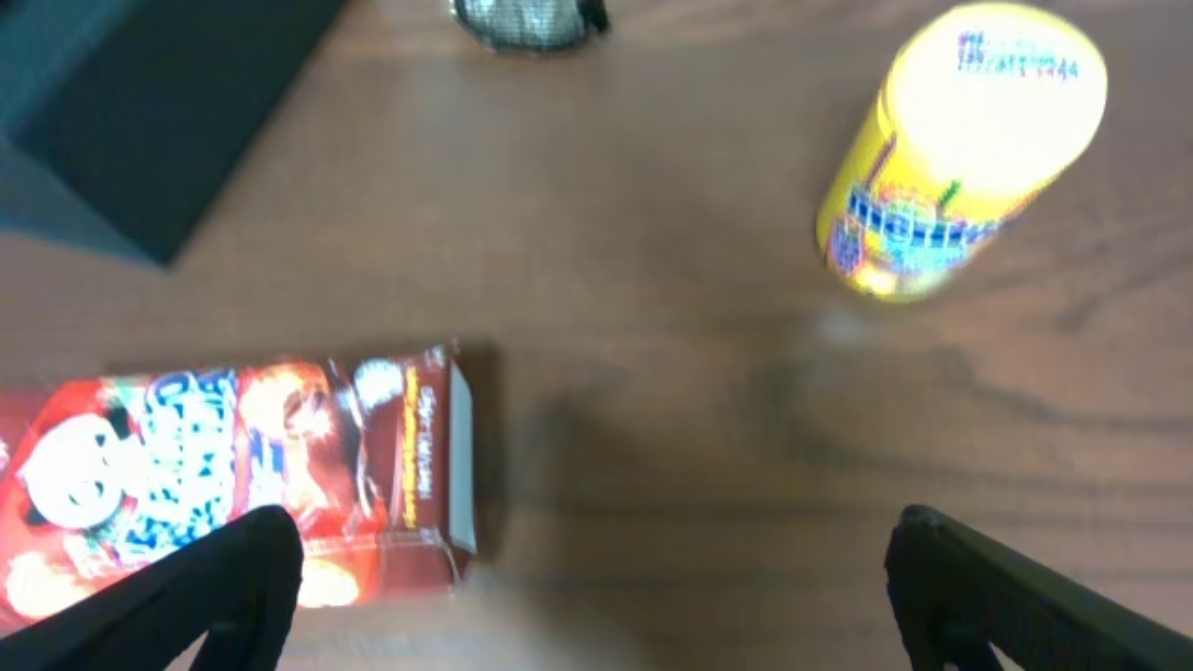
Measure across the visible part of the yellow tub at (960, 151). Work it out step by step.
Physical size ≈ 5.7 cm
Opposite edges: (885, 79), (1018, 212)
Size in pixels = √((1018 − 885)² + (212 − 79)²) = 188 px
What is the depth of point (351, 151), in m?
0.277
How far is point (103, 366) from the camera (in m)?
0.231
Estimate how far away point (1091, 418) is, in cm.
21.6
